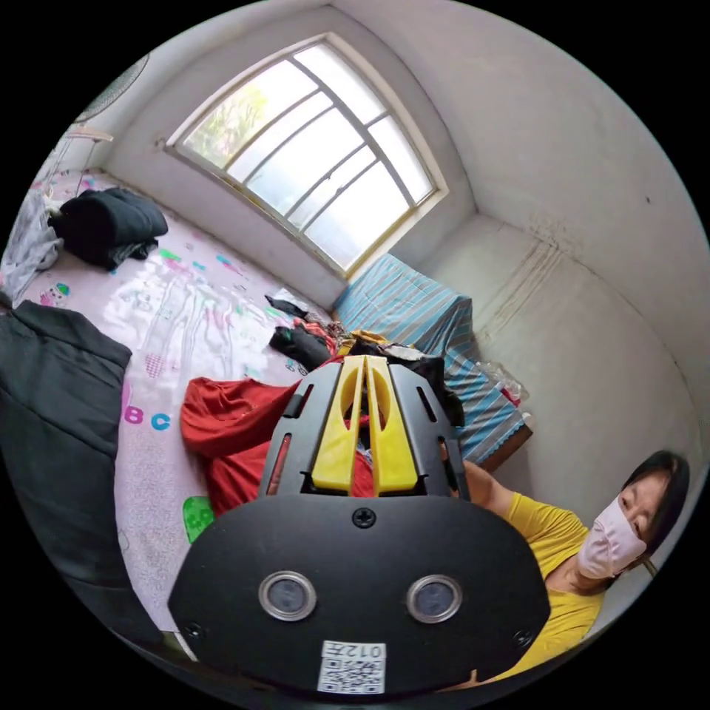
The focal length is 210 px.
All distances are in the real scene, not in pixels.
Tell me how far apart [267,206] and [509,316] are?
356.0 centimetres

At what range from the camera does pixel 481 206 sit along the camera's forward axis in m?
2.93

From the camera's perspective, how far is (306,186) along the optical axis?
2148mm

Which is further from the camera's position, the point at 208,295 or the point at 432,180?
the point at 432,180

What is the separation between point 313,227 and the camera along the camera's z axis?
2593 mm

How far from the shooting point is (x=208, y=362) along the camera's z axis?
664 millimetres

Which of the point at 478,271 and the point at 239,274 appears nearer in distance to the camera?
the point at 239,274

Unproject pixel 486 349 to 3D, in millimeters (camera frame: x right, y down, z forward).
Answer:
(1807, -155, 2575)

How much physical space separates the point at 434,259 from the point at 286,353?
11.350 feet

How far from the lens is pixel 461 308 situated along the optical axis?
201.9 centimetres

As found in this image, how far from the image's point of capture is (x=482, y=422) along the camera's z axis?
1.58 m

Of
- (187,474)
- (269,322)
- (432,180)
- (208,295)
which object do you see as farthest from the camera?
(432,180)

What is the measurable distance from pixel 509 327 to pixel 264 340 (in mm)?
3010

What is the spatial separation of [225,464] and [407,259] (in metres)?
3.76

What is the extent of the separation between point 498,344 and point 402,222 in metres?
2.49

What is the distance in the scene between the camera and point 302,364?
1283mm

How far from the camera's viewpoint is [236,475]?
16.74 inches

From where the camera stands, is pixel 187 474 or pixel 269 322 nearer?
pixel 187 474

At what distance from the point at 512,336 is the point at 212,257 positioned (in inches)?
140.89

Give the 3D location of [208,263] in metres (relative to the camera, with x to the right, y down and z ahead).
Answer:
(-1.139, -0.742, 1.256)

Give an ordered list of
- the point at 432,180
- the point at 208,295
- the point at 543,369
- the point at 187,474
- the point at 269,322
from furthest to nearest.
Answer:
the point at 432,180
the point at 543,369
the point at 269,322
the point at 208,295
the point at 187,474

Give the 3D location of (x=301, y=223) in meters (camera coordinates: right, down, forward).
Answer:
(-0.772, -1.906, 2.486)

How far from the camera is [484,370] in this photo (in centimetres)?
180.0
